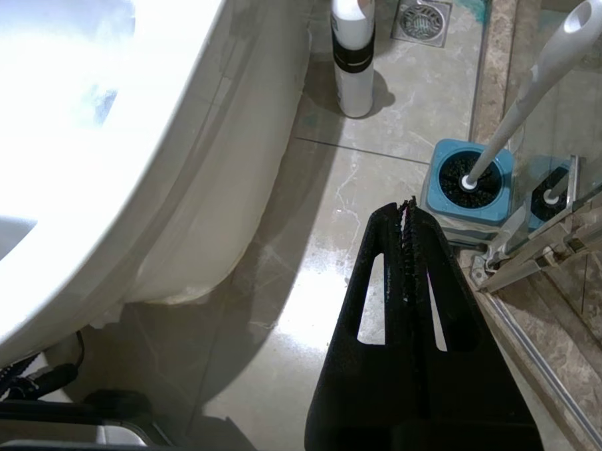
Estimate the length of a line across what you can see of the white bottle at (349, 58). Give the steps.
Physical size ≈ 5.5 cm
Endpoints: (334, 58), (373, 58)
Size in the image = 373 - 334 = 39 px
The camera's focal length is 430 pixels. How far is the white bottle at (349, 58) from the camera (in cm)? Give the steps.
Depth = focal length * physical size / size in the image = 430 * 5.5 / 39 = 60.6 cm
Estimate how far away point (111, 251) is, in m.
0.297
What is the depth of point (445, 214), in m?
0.527
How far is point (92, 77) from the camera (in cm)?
50.5
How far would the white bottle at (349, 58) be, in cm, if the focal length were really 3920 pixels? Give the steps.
Depth = focal length * physical size / size in the image = 3920 * 5.5 / 39 = 552.8 cm
